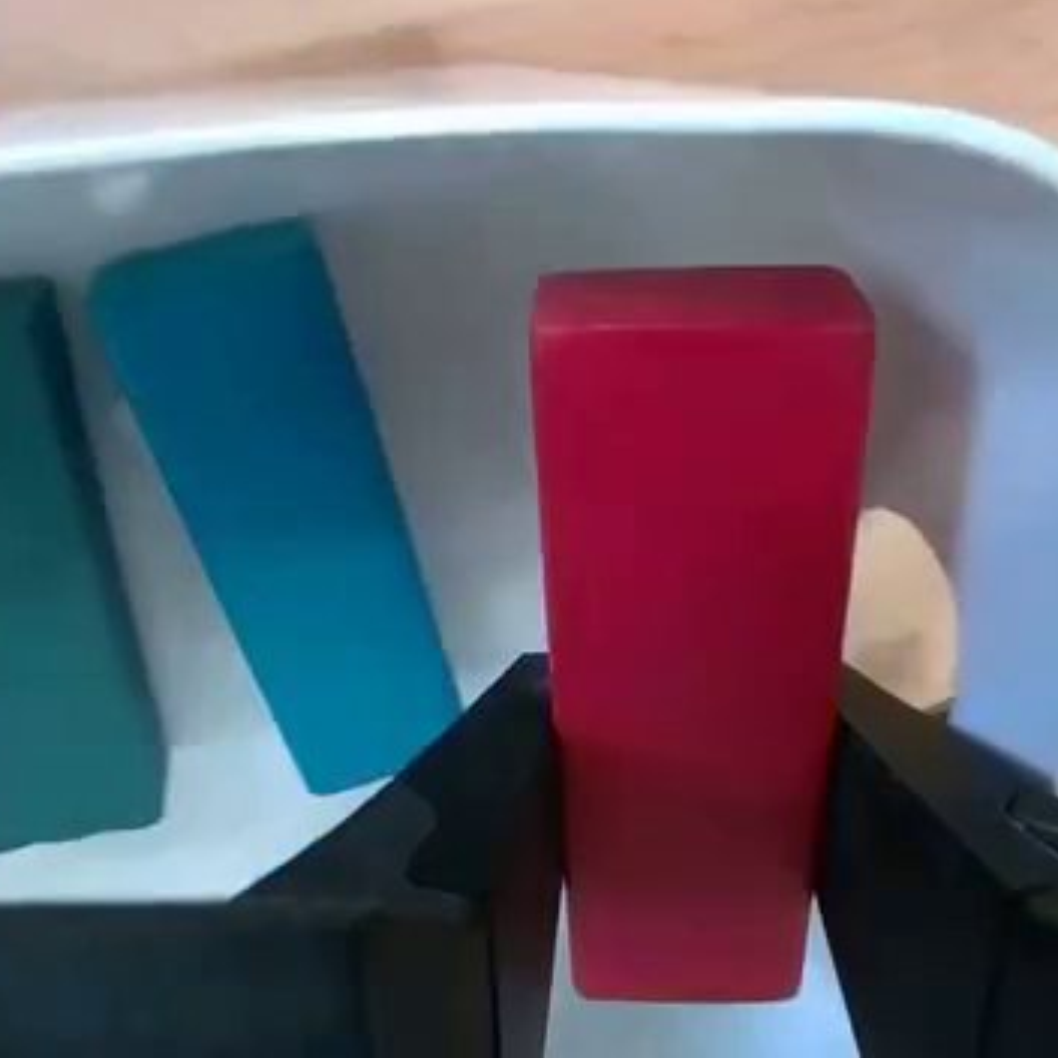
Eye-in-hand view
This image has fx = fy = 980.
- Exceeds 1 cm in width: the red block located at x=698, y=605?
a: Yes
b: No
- a: Yes
